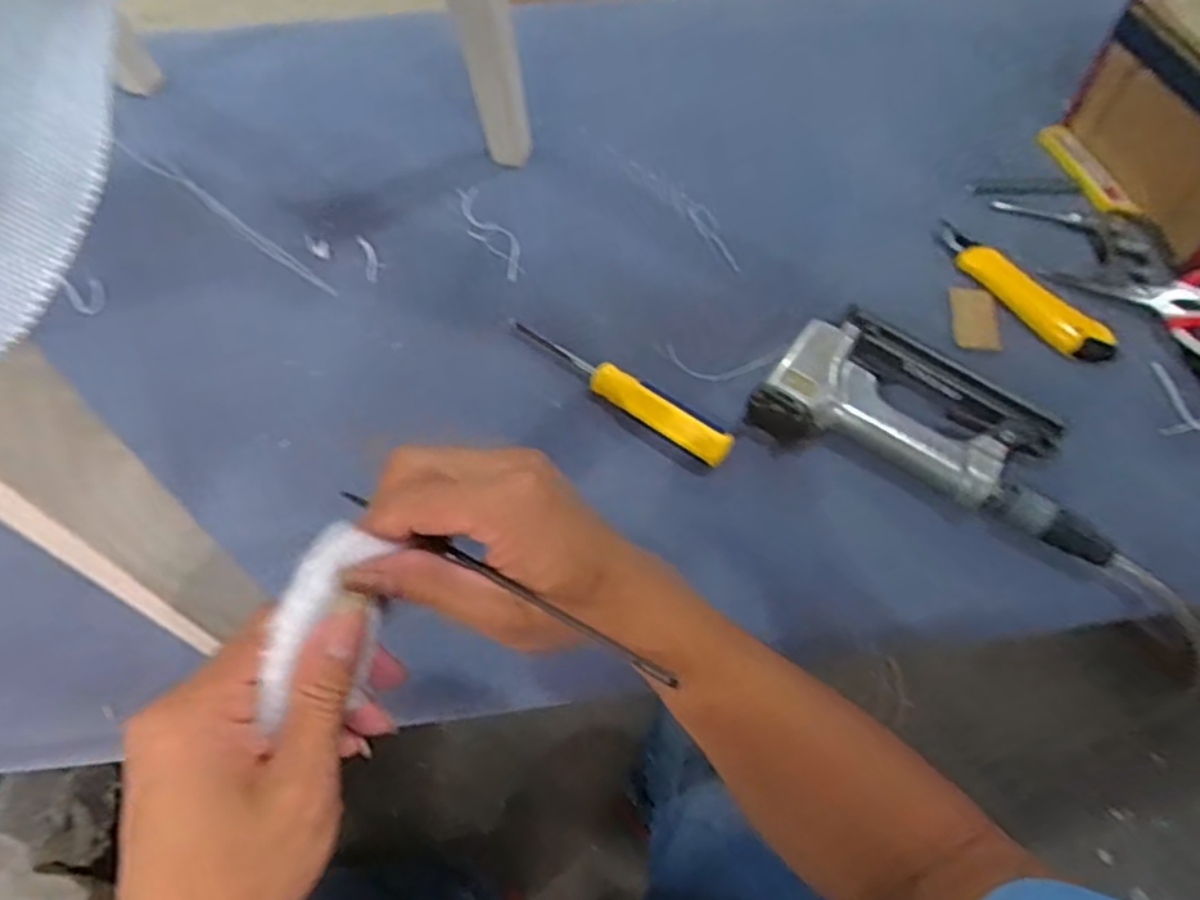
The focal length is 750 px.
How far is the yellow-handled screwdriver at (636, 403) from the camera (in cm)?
55.7
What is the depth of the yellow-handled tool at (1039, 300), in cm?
60.0
